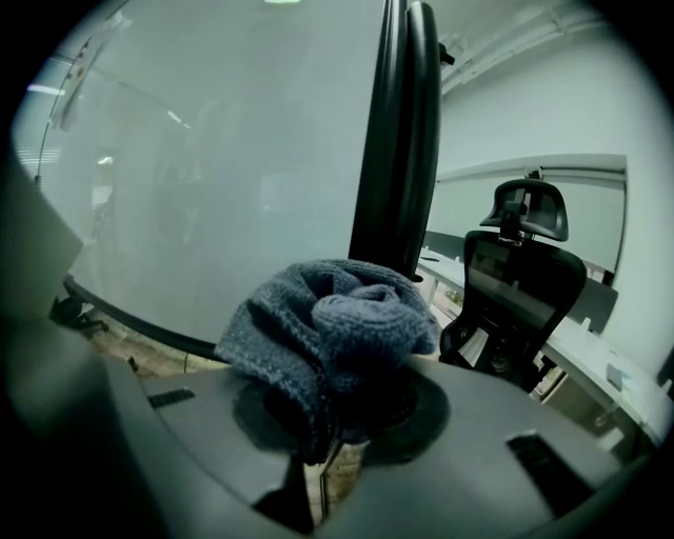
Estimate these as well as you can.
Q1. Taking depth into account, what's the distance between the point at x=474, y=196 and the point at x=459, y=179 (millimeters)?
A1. They're about 355mm apart.

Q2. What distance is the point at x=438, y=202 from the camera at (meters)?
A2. Looks like 1.887m.

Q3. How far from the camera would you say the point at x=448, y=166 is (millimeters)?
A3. About 1595mm.

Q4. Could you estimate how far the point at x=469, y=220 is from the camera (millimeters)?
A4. I'd say 1418mm.

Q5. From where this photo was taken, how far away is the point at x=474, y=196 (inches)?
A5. The point at x=474, y=196 sits about 52.9in away.

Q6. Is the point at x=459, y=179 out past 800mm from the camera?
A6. yes

